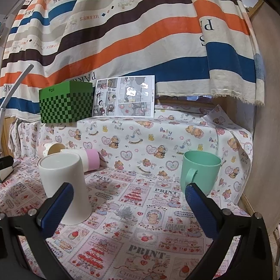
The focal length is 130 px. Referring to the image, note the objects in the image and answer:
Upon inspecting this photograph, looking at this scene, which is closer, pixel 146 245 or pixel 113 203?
pixel 146 245

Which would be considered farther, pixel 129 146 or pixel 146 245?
pixel 129 146

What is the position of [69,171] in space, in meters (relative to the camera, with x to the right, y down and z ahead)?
(-0.097, 0.043, 0.161)

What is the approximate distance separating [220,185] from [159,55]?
43.2 centimetres

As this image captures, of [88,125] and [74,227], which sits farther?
[88,125]

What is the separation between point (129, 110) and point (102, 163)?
7.79 inches

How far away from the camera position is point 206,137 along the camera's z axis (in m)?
0.306

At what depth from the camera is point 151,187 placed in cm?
30.5

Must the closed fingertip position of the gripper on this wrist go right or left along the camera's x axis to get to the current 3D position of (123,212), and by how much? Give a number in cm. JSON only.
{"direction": "left", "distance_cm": 2.1}

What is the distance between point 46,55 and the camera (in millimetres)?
407

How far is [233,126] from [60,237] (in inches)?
19.13

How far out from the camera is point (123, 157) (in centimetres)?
38.0

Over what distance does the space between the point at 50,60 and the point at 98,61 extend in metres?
0.232

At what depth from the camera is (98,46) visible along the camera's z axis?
1.371 feet

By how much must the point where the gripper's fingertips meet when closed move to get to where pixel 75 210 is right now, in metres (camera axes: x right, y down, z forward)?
(-0.093, 0.071, 0.045)

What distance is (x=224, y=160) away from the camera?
0.302 m

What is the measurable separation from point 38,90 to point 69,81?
260 mm

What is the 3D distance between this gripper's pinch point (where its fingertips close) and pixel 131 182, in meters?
0.211

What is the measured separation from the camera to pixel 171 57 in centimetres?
32.1

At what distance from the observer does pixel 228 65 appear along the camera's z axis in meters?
0.189

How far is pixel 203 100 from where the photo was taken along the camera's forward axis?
0.416 m

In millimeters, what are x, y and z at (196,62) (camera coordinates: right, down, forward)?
(154, -208, 289)

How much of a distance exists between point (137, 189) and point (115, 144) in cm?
14.4

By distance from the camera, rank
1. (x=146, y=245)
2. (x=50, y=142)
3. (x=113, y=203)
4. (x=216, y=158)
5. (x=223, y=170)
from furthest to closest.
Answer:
1. (x=50, y=142)
2. (x=223, y=170)
3. (x=216, y=158)
4. (x=113, y=203)
5. (x=146, y=245)

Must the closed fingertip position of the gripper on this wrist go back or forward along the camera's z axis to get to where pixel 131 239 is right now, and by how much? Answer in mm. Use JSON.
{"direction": "forward", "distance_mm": 33}

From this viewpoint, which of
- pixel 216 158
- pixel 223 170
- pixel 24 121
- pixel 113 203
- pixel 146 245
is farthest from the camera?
pixel 24 121

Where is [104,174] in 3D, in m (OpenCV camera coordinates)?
(-0.100, 0.099, 0.355)
